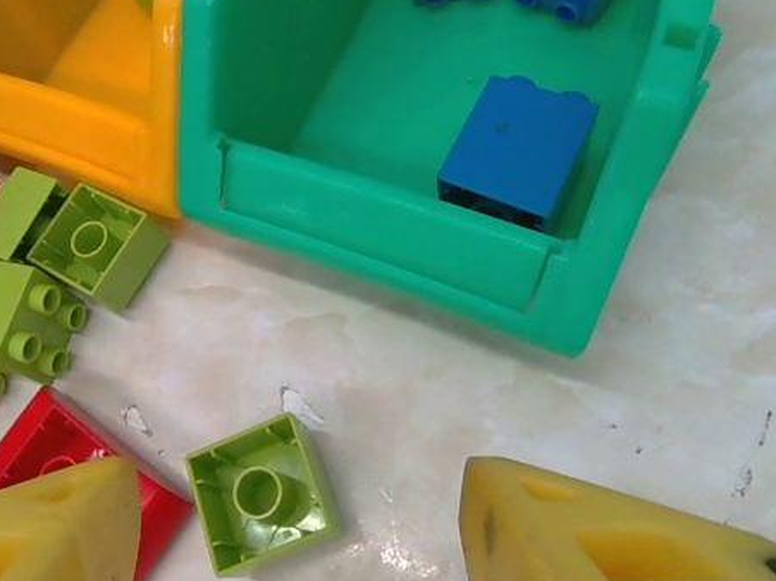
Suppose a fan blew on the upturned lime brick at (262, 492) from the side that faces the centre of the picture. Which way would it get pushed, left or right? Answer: left
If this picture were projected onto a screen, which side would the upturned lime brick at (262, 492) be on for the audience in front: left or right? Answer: left
